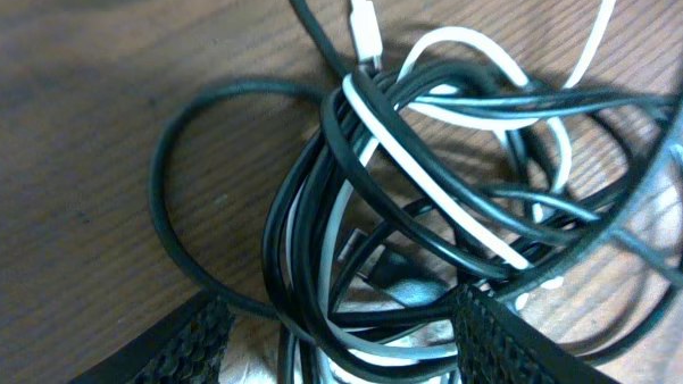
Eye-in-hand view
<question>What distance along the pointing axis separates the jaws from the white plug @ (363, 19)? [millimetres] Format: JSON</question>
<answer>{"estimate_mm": 71}</answer>
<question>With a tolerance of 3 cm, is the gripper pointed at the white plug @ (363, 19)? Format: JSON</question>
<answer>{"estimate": false}</answer>
